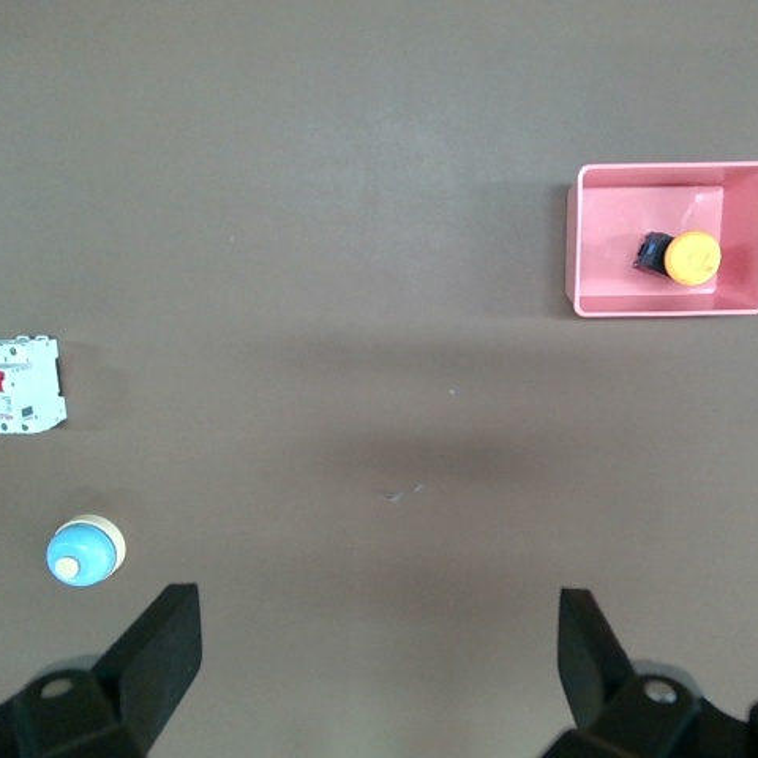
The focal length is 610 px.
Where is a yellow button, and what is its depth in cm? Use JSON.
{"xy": [694, 256], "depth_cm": 43.5}
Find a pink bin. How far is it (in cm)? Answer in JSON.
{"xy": [619, 201], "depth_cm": 50.7}
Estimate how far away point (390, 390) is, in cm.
54.4
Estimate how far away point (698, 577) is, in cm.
57.7
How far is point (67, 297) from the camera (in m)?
0.531
